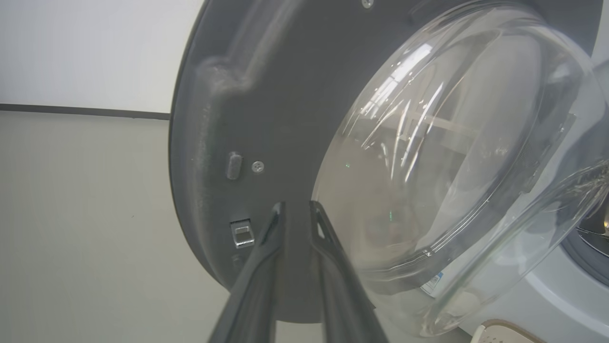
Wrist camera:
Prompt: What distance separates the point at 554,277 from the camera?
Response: About 37 centimetres.

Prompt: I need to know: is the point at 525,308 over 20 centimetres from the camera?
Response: Yes.

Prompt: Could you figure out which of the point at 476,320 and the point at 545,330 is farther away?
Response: I'd go with the point at 476,320.

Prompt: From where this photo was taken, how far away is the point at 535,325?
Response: It's roughly 42 centimetres from the lens.

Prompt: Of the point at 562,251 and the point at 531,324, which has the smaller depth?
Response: The point at 562,251 is closest.

